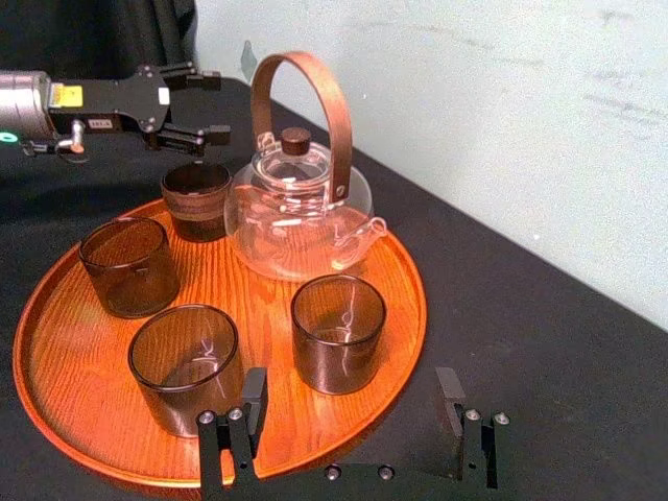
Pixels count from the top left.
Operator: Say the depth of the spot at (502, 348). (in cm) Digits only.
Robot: 33.4
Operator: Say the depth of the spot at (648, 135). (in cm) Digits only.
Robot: 32.6
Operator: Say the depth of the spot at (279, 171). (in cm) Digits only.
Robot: 35.2
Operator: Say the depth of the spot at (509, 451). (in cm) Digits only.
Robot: 14.1
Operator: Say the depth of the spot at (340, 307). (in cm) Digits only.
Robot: 31.6
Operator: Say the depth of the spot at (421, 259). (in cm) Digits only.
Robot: 41.7
